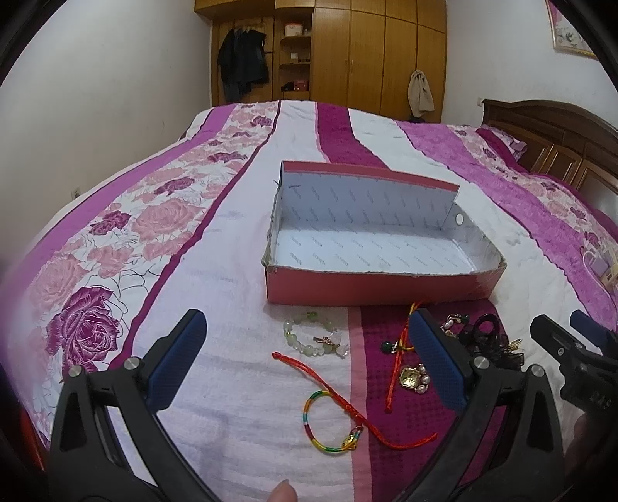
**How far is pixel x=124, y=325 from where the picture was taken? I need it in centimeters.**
Depth: 16.8 centimeters.

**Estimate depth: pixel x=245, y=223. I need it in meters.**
Approximately 0.321 meters.

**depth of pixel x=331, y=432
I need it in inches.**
Approximately 4.8 inches.

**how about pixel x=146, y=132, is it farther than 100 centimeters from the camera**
Yep.

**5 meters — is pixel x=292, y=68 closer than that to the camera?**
Yep.

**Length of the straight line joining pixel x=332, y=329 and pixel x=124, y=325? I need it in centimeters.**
roughly 19.7 centimeters

